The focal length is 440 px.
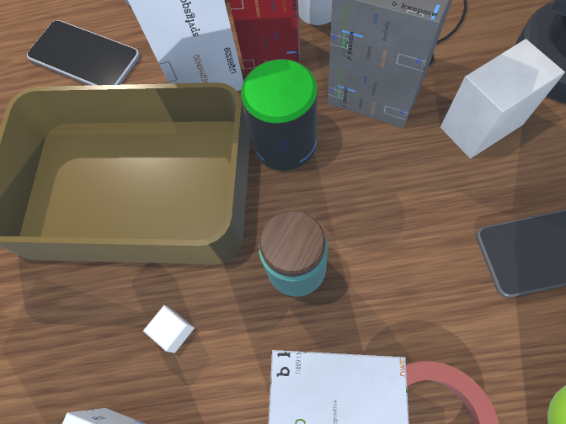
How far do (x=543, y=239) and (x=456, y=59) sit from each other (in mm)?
242

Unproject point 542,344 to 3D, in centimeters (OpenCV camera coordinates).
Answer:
(24.7, 12.6, 42.8)

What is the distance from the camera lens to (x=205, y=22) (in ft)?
1.463

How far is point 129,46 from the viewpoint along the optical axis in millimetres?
588

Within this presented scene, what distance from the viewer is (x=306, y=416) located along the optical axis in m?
0.241

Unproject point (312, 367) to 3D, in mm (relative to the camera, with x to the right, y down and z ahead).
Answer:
(17, 88, 250)

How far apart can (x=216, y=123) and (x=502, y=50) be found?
36.3cm

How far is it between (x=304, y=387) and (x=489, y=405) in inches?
9.16

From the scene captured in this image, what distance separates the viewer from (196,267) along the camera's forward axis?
478mm

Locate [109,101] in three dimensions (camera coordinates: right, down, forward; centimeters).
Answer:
(-20.4, -13.0, 50.8)

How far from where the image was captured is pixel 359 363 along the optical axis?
0.816 ft

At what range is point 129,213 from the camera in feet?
1.653

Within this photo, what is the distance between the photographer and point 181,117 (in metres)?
0.535

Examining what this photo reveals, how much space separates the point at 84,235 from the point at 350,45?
35.7 centimetres

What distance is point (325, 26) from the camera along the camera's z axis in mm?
586

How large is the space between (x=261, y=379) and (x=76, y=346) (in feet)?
0.655

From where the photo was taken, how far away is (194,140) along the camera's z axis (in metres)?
0.533
